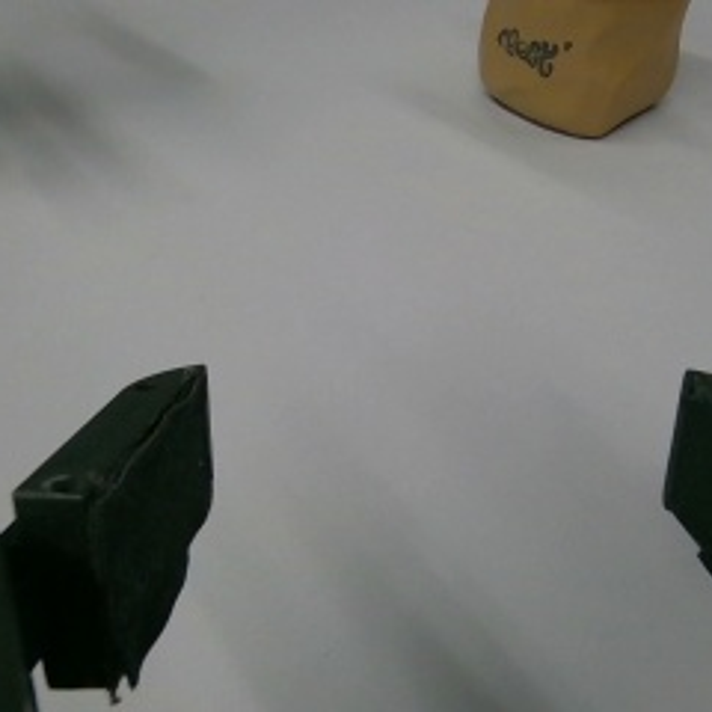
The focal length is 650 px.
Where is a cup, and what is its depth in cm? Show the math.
Location: (585, 69)
Opposite edges: (482, 69), (674, 69)
Size in pixels = 674 − 482 = 192 px
Real size ≈ 8.1 cm
Distance = focal length × real size ÷ size in pixels = 650 × 8.1 ÷ 192 = 27.4 cm
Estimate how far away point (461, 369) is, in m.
0.198
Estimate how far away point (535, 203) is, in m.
0.249
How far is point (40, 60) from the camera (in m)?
0.399
